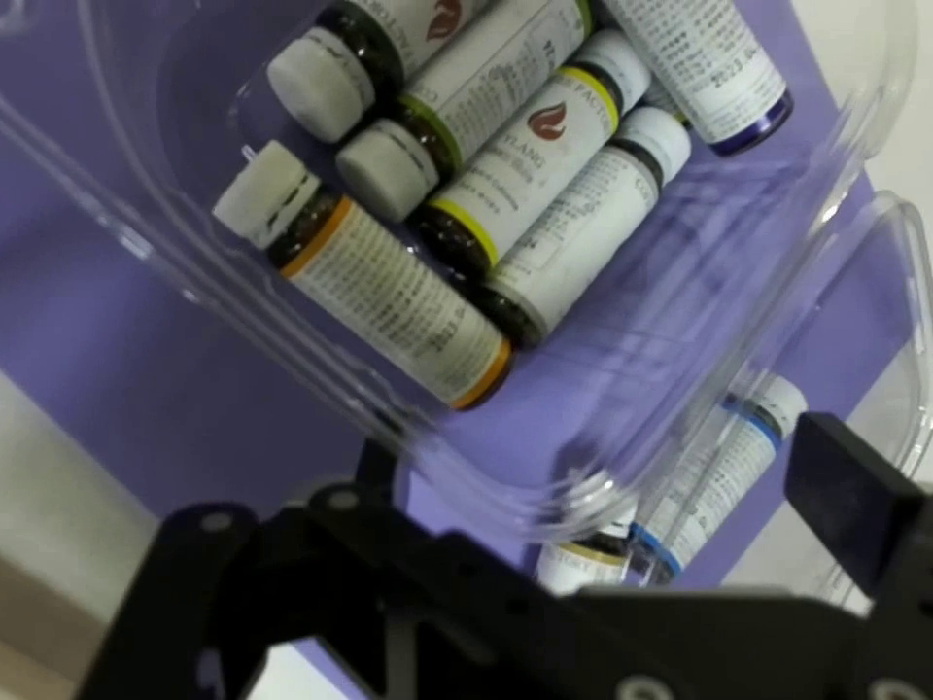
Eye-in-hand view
### If this photo were rotated 90 degrees clockwise, would the white-labelled bottle at [559, 256] end up below or above the small cylindrical bottle at [330, 249]?
Below.

### Is a leftward move in the image the correct choice for getting from the white-labelled bottle at [559, 256] to the small cylindrical bottle at [330, 249]?
Yes.

